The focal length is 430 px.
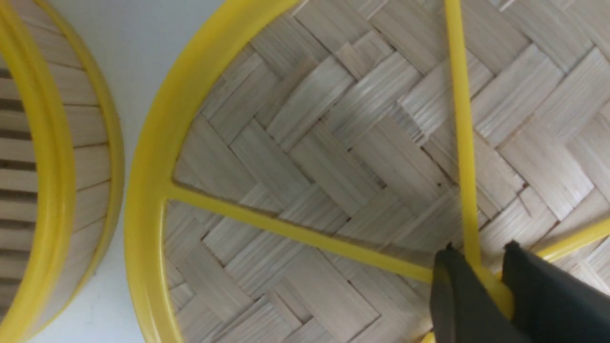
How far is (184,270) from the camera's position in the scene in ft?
0.513

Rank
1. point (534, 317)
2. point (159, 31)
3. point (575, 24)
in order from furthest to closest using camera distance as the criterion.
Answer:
point (159, 31) > point (575, 24) > point (534, 317)

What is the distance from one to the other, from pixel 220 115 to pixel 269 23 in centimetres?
3.4

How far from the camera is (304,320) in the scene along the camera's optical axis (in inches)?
5.87

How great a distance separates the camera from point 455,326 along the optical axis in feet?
0.256

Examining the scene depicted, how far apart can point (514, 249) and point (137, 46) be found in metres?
0.218

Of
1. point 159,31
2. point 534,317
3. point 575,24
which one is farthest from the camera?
point 159,31

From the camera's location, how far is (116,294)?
0.251 meters

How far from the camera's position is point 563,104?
138 millimetres

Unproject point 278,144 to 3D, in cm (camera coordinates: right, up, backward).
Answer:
(-0.9, 1.0, -14.3)

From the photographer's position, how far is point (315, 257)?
14.7 cm

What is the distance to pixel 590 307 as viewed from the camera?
82 millimetres

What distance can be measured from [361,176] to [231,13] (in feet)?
0.223

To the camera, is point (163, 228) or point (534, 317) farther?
point (163, 228)

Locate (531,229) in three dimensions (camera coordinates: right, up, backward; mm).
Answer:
(72, -17, -138)

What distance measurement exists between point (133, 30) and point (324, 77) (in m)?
0.155

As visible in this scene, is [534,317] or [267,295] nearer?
[534,317]

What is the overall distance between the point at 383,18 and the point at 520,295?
89 mm

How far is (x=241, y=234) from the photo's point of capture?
0.151 metres

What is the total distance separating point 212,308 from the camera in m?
0.155

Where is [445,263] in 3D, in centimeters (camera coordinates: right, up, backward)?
(3.5, -2.2, -10.6)

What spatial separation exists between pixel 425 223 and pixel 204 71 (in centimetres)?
8.8

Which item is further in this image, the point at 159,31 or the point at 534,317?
the point at 159,31
